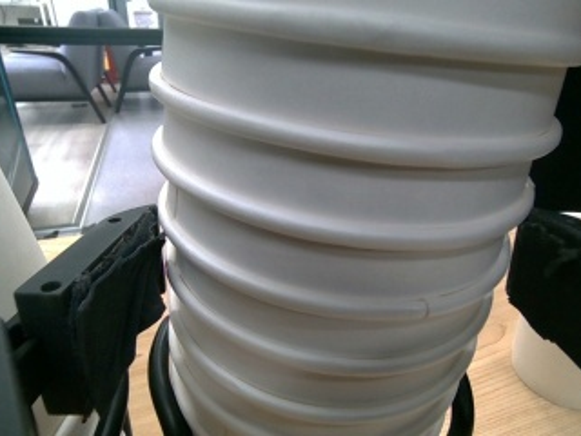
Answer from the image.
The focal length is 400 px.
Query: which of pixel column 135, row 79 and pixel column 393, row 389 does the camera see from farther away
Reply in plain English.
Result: Between pixel column 135, row 79 and pixel column 393, row 389, the one lying at greater depth is pixel column 135, row 79.
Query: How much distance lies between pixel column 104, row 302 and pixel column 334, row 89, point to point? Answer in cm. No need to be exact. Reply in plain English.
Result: Pixel column 334, row 89 lies at a distance from pixel column 104, row 302 of about 5 cm.
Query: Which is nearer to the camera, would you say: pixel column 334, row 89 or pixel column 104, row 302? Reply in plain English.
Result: For pixel column 334, row 89 versus pixel column 104, row 302, closer to the camera is pixel column 334, row 89.
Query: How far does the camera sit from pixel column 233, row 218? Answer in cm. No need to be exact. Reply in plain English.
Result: From where the picture was taken, pixel column 233, row 218 is about 6 cm away.
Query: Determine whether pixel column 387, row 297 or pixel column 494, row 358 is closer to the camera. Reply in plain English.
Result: Between pixel column 494, row 358 and pixel column 387, row 297, the nearer to the camera turns out to be pixel column 387, row 297.
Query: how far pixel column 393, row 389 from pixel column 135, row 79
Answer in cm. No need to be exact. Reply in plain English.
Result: The straight-line distance between pixel column 393, row 389 and pixel column 135, row 79 is 350 cm.
